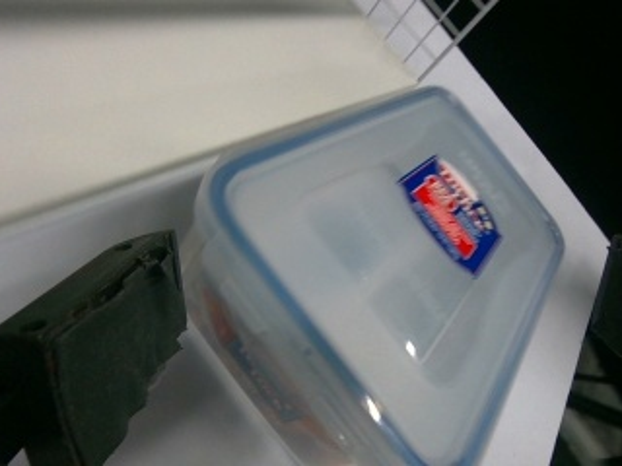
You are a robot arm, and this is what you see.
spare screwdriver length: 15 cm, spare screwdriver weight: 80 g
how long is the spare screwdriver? 15 cm
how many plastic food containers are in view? There is one plastic food container.
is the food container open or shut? Shut, lid on.
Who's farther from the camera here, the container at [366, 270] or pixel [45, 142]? pixel [45, 142]
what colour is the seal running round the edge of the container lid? The seal is blue.
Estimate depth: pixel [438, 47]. approx. 45.2 centimetres
